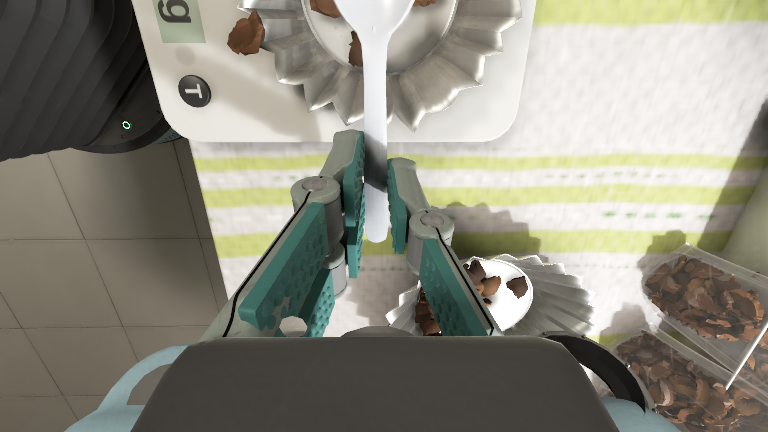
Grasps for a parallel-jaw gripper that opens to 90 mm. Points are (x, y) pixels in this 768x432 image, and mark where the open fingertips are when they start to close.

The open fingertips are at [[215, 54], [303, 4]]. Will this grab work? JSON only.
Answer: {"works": true}

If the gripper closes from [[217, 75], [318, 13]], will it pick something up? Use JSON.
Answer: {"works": true}

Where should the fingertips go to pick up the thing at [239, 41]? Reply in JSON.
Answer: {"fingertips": [[212, 62], [319, 20]]}

